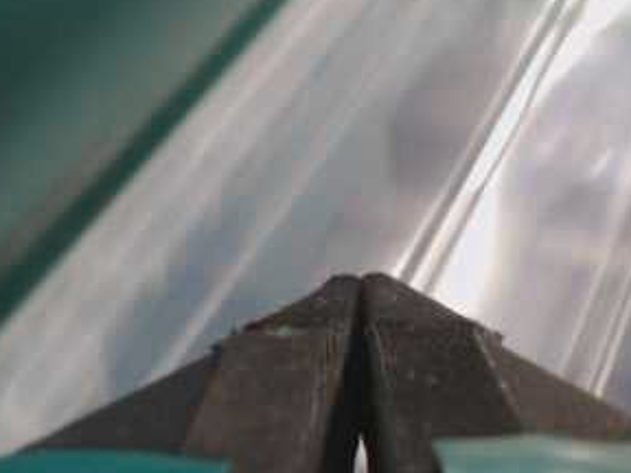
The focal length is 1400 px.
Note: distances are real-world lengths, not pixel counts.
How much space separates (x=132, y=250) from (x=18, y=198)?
0.839 ft

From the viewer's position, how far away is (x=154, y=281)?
348 mm

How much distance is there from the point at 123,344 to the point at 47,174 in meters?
0.276

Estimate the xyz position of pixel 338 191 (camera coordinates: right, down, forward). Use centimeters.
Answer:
(0.7, -1.4, 44.3)

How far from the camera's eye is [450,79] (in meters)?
0.484

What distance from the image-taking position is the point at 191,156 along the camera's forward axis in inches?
14.72

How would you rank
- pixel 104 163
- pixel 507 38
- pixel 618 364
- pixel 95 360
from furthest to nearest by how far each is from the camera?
pixel 104 163 → pixel 507 38 → pixel 618 364 → pixel 95 360

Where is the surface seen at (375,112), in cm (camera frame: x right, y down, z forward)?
(2.0, -4.1, 46.7)

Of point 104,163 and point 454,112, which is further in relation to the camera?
point 104,163

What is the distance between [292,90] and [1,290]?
215 mm

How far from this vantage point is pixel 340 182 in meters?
0.445

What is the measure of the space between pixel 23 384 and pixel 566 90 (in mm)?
252

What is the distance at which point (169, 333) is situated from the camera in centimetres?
36.1

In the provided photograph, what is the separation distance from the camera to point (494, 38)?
508 millimetres

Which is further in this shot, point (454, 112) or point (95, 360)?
point (454, 112)

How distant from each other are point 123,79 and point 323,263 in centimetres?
24.5

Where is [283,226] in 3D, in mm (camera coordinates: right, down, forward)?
(-9, -3, 416)

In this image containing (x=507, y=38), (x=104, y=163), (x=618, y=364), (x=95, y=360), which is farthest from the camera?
(x=104, y=163)

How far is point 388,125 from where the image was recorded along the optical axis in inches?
18.45

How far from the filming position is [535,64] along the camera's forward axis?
48.9 centimetres

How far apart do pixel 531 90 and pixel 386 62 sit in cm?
5.0

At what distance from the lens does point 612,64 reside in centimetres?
49.9
